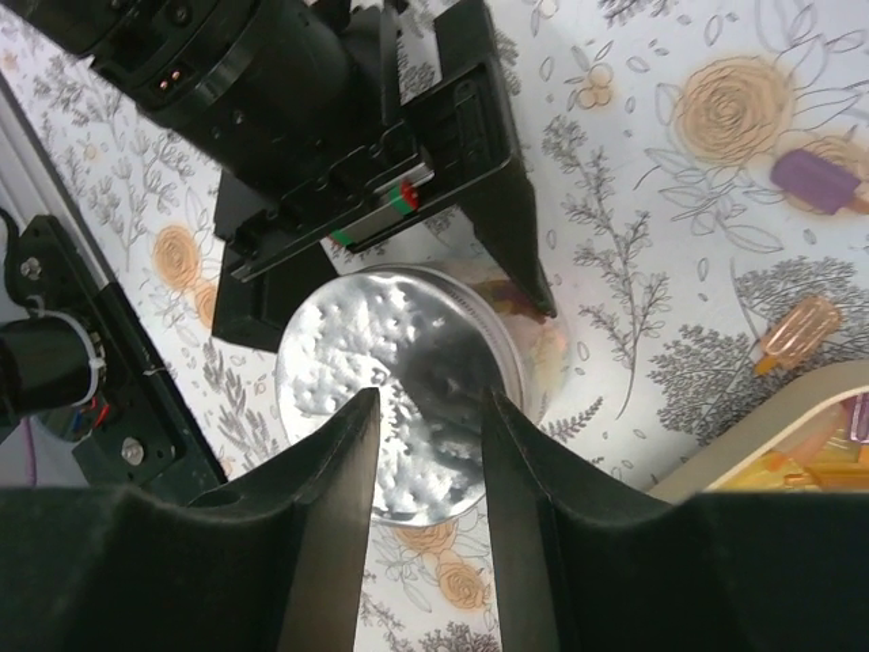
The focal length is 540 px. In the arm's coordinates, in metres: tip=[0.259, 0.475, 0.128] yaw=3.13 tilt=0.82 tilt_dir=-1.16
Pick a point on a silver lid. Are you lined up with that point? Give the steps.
Silver lid: at (382, 329)
Spot straight below the gripper: (440, 394)
Offset right in the image ≈ -0.018 m
Offset up in the image ≈ 0.018 m
Image right, in the arm's axes = (cos(yaw), sin(yaw)) = (cos(3.13), sin(3.13)) = (-1.000, 0.012)
Image up, in the arm's axes = (-sin(yaw), cos(yaw)) = (-0.012, -1.000)
Move = offset right × image right + offset up × image up = -0.018 × (-1.000, 0.012) + 0.018 × (-0.012, -1.000) = (0.018, -0.018) m
New position = tip + move = (0.259, 0.475) + (0.018, -0.018) = (0.277, 0.457) m
Length of the move = √(0.018² + (-0.018)²) = 0.025 m
Lined up (within 0.02 m)? 0.025 ≥ 0.02, so no
